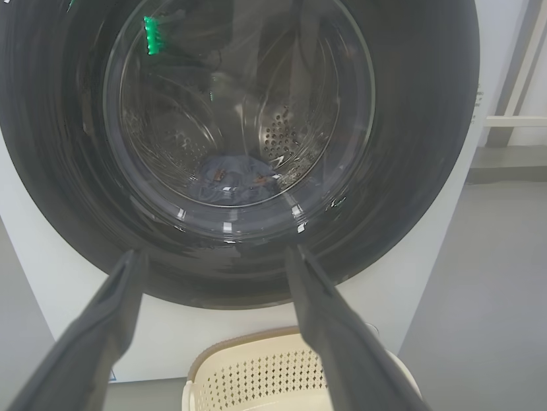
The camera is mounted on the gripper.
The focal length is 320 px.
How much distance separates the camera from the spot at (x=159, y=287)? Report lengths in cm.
38.9
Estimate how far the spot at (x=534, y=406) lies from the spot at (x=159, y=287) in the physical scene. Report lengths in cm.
62.7
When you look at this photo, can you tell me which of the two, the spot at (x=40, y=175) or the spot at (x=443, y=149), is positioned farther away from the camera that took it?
spot at (x=443, y=149)
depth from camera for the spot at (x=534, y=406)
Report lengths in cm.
56.3
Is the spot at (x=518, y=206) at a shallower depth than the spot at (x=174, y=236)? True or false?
false
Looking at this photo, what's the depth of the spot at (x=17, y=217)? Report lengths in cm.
34.5
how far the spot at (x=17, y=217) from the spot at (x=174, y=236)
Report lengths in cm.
19.3
